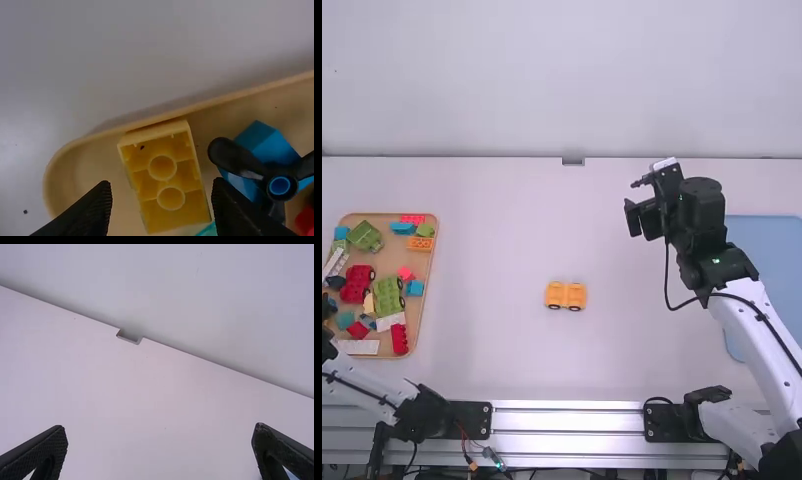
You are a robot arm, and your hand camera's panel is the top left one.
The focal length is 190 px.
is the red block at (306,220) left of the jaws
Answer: No.
